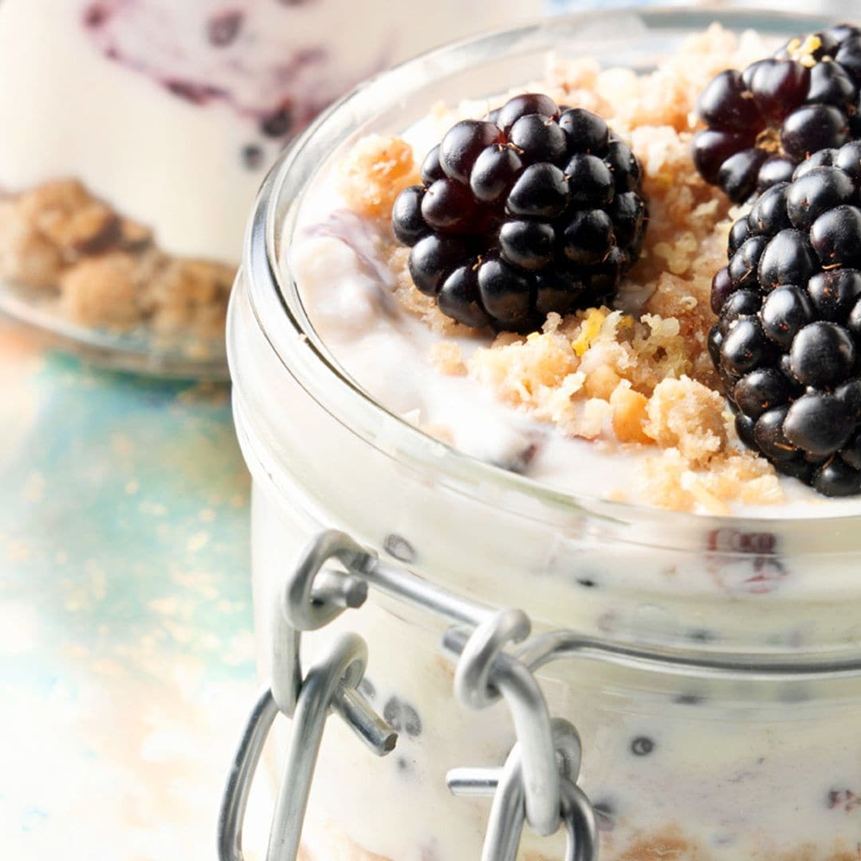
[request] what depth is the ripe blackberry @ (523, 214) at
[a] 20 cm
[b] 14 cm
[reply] [a] 20 cm
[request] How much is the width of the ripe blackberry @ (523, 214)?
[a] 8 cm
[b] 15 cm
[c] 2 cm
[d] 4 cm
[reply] [c] 2 cm
